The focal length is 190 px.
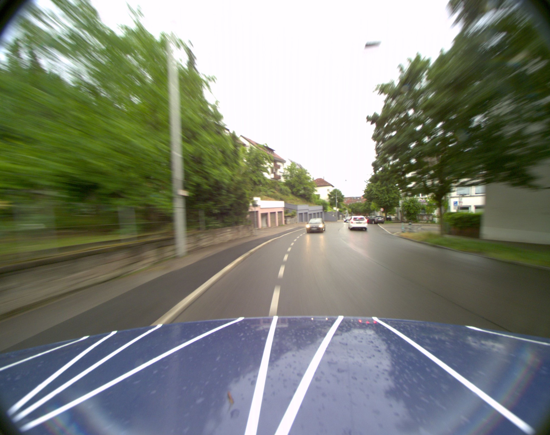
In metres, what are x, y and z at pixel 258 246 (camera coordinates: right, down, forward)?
(-0.93, 1.47, 10.56)

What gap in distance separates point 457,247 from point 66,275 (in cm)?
1392

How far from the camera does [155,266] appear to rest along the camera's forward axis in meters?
6.14

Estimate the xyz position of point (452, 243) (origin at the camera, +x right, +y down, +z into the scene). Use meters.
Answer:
(8.91, 1.20, 9.75)

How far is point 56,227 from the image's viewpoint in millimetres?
7149

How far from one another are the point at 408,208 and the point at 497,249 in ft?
88.3

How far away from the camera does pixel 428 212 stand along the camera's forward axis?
108ft

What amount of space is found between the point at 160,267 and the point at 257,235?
12.7 meters

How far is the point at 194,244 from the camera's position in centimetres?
846

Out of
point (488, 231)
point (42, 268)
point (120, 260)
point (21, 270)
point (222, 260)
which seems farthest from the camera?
point (488, 231)

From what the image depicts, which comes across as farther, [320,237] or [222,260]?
[320,237]

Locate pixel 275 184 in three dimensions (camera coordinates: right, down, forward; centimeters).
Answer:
(-10, -799, 4417)

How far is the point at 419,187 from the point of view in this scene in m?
12.1

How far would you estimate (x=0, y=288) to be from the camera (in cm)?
288

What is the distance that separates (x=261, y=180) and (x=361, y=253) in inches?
774

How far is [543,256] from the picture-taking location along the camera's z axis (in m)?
7.46

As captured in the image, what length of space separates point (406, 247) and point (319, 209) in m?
42.6

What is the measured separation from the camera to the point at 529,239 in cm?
1014

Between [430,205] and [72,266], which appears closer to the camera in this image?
[72,266]

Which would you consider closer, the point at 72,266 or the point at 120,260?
the point at 72,266

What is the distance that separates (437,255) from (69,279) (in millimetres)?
12000

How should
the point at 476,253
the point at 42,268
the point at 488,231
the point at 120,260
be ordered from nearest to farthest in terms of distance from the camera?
the point at 42,268
the point at 120,260
the point at 476,253
the point at 488,231

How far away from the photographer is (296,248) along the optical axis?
416 inches
